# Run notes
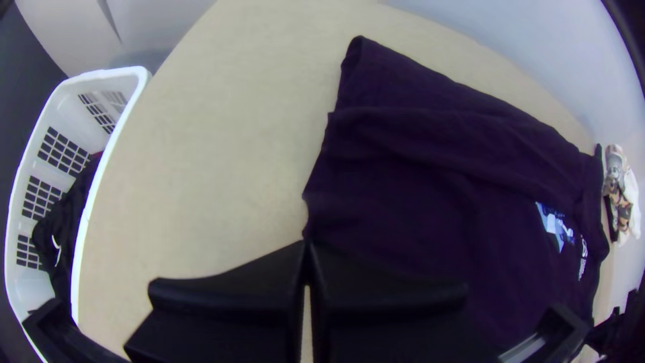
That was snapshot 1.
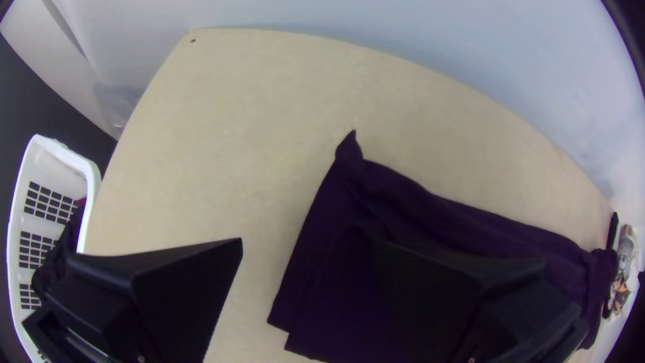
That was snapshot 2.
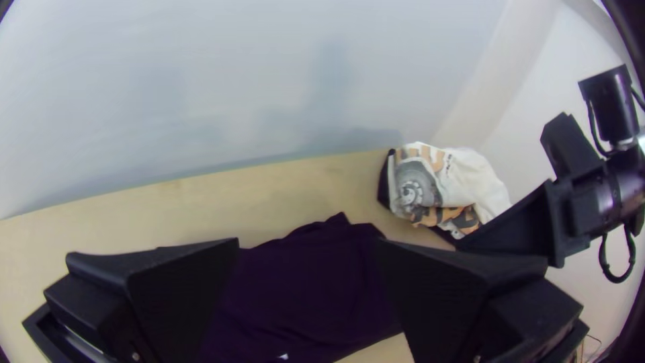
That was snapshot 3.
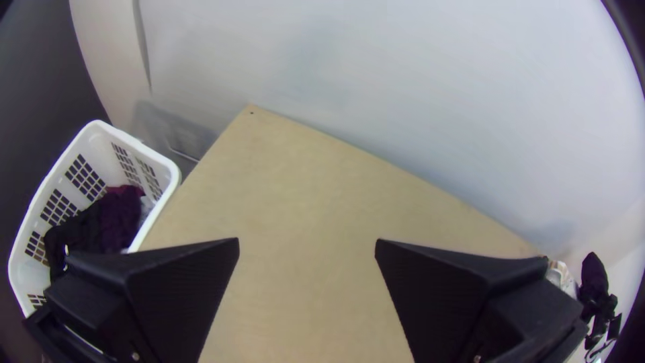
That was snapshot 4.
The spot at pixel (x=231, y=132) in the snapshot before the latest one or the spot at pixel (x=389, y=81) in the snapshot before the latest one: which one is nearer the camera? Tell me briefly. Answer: Going with the spot at pixel (x=231, y=132) in the snapshot before the latest one.
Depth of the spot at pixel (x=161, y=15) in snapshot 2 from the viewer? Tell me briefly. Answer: The spot at pixel (x=161, y=15) in snapshot 2 sits about 21.0 cm away.
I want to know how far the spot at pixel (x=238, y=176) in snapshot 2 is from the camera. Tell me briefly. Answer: Depth: 18.3 cm.
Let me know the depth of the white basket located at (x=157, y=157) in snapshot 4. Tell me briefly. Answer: That's 40.6 cm.
